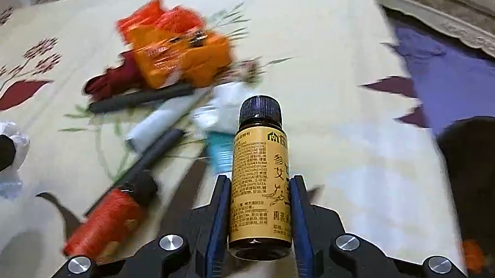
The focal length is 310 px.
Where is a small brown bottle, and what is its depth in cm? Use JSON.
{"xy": [260, 181], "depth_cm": 10.8}
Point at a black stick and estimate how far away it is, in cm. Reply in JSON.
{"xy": [142, 98], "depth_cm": 22.9}
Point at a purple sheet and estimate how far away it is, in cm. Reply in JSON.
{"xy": [457, 73], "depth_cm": 124.2}
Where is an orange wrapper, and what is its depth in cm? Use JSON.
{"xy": [175, 49], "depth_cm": 22.5}
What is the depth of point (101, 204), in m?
0.149
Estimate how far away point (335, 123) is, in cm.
21.3
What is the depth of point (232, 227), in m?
0.100
